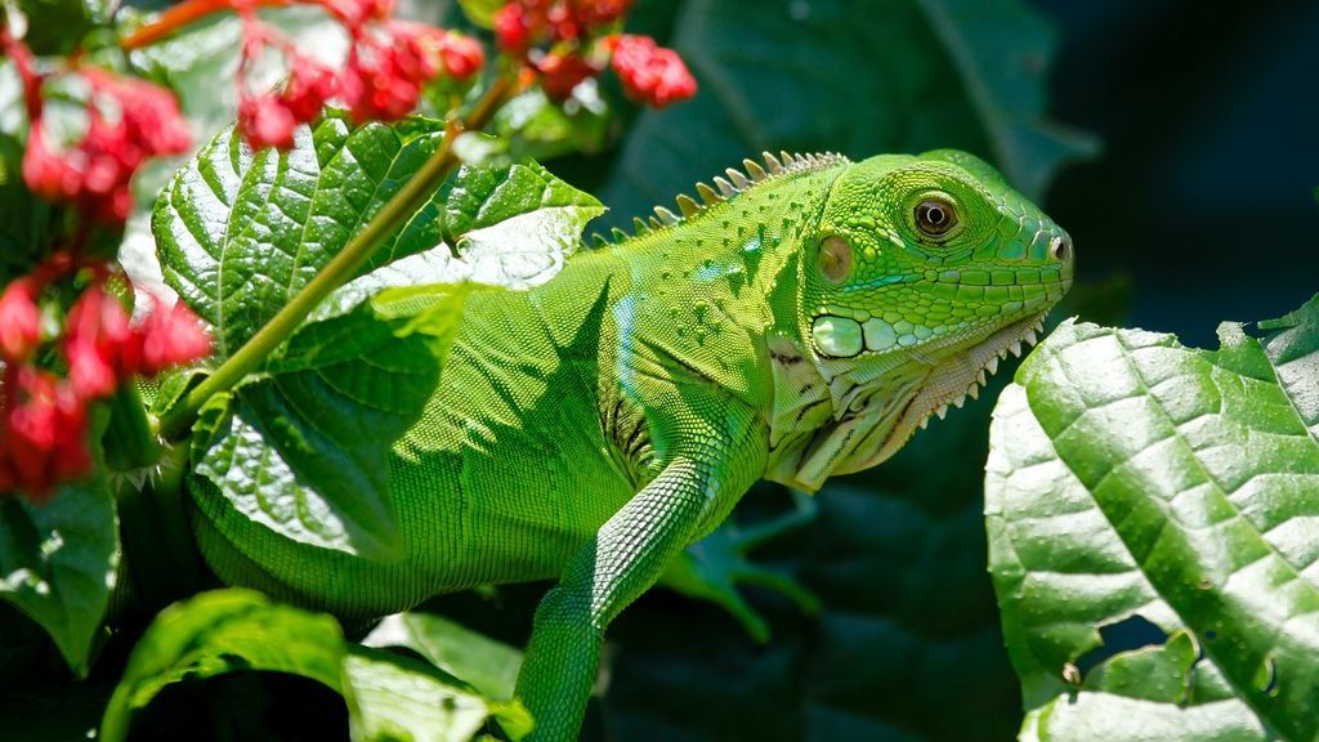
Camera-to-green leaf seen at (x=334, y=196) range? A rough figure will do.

0.40 metres.

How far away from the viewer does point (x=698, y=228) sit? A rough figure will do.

0.45 metres.

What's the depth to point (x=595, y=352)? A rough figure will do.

0.44 metres.

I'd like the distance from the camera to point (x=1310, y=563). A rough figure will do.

0.39 metres.

